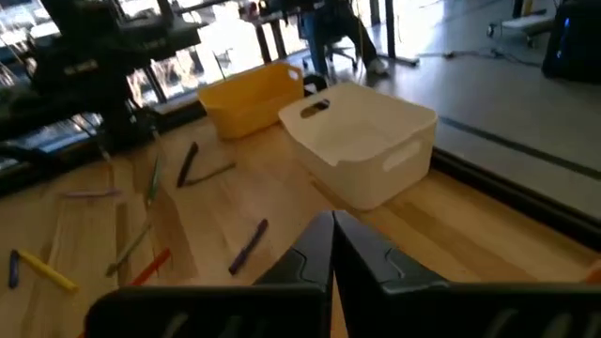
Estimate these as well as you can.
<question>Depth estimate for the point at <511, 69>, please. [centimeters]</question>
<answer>It's 251.7 centimeters away.</answer>
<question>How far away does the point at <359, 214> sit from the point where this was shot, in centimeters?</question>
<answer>The point at <359, 214> sits about 36.7 centimeters away.</answer>
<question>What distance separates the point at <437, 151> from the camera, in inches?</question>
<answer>Somewhere near 15.8 inches.</answer>
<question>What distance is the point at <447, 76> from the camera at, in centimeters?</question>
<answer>266.5 centimeters, roughly.</answer>
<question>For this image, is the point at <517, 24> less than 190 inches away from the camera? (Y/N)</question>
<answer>Y.</answer>
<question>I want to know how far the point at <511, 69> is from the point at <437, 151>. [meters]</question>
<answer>That's roughly 2.736 meters.</answer>
